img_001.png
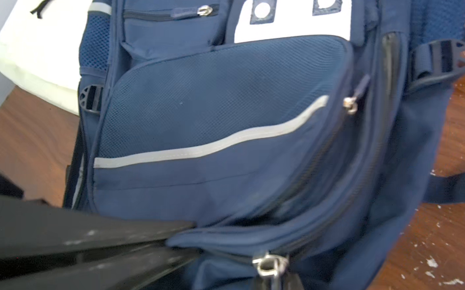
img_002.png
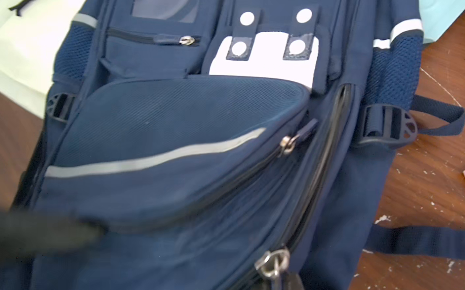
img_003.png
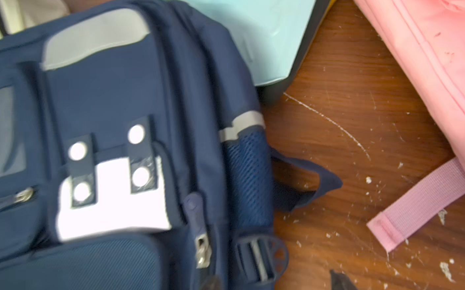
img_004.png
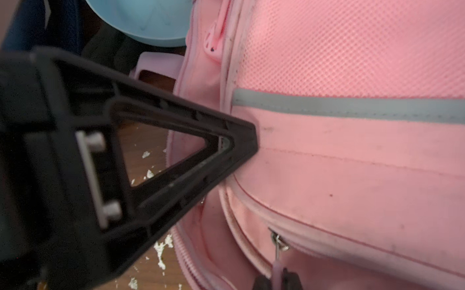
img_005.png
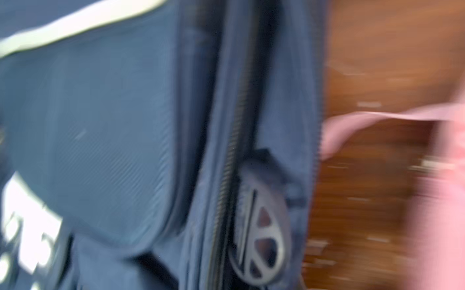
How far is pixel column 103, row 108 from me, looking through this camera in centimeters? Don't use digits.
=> ten centimetres
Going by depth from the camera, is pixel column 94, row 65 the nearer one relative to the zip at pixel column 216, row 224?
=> nope
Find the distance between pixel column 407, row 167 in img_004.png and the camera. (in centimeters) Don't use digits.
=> eight centimetres
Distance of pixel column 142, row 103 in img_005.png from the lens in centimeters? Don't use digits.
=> nine centimetres
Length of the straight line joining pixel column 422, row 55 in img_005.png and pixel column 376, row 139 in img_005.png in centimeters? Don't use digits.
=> eight centimetres
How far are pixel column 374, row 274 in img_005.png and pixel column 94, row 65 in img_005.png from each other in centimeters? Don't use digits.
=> twenty-three centimetres
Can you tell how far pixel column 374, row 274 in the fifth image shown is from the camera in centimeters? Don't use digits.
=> seventeen centimetres
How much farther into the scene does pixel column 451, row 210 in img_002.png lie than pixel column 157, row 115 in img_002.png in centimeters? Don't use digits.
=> three centimetres
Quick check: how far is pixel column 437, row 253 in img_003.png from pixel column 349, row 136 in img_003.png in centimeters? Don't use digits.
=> eleven centimetres
